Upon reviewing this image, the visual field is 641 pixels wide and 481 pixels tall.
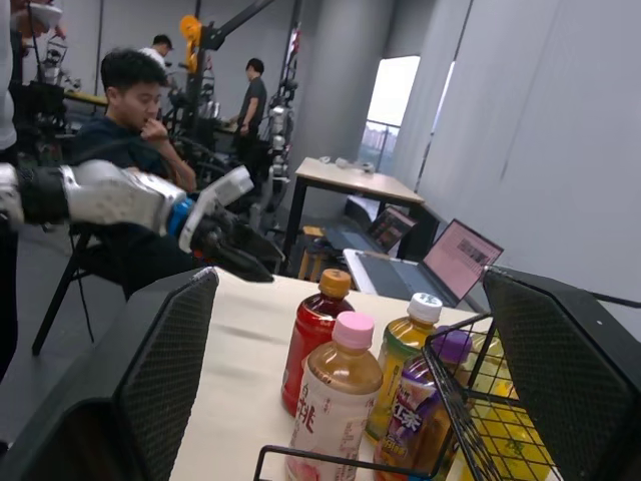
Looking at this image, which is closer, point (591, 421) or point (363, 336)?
point (591, 421)

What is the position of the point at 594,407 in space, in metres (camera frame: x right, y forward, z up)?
(0.045, 0.064, -0.027)

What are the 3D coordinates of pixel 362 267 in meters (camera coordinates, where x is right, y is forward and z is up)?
(0.130, 1.274, -0.080)

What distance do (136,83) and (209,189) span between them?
2.499 feet

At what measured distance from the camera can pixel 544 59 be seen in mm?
1286

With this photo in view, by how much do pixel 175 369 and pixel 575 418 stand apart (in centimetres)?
7.4

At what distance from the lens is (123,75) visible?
1.00 metres

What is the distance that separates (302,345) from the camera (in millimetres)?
393

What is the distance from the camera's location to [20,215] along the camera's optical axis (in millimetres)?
413

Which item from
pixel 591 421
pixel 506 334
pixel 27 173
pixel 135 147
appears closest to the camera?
pixel 591 421

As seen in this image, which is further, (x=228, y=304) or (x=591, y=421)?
(x=228, y=304)

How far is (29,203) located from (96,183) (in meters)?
0.07

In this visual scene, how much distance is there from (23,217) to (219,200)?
211mm

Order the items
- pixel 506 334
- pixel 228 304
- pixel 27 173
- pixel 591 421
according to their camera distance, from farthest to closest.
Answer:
1. pixel 228 304
2. pixel 27 173
3. pixel 506 334
4. pixel 591 421

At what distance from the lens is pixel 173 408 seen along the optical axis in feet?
0.24

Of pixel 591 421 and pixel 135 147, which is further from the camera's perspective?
pixel 135 147

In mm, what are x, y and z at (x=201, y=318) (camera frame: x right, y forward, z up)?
(-28, 91, -18)

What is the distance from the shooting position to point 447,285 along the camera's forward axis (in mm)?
1195

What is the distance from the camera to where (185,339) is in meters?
0.08

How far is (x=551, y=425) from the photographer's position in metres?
0.08

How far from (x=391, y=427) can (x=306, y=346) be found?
0.11 m

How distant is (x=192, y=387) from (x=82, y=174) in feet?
1.41

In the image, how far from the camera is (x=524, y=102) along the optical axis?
4.460ft
